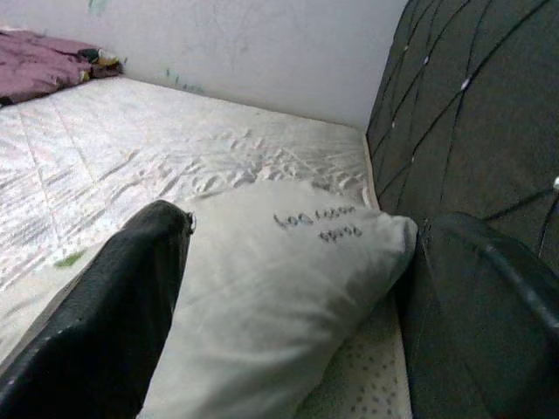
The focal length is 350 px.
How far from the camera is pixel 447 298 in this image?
90mm

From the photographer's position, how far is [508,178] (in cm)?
37.5

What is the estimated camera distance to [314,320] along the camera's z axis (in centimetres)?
39.4

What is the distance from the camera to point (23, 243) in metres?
0.599

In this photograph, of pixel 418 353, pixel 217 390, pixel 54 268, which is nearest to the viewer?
pixel 217 390

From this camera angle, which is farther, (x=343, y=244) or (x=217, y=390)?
(x=343, y=244)

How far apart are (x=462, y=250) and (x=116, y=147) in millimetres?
998

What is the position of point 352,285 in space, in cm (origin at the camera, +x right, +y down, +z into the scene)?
(9.3, 10.3, 46.0)

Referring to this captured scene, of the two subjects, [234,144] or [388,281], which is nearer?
[388,281]

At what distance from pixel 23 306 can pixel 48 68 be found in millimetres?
1235

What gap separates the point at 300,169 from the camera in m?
1.020

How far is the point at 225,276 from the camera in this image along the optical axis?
0.380 m

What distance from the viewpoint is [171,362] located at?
0.986 feet

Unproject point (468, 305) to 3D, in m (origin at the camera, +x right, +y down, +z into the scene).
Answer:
(0.042, 0.022, 0.080)

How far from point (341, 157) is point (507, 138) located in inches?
29.36

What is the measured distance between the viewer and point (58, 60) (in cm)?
133.8

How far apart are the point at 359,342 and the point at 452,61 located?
19.39 inches

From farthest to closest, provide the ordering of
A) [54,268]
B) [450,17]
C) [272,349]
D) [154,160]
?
[154,160], [450,17], [54,268], [272,349]

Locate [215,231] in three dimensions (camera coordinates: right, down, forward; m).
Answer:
(-0.081, 0.032, 0.439)

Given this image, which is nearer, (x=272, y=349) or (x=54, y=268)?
(x=272, y=349)

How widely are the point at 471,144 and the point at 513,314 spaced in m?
0.474

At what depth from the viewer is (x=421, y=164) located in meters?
0.648

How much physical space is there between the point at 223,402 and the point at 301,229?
23.8 centimetres
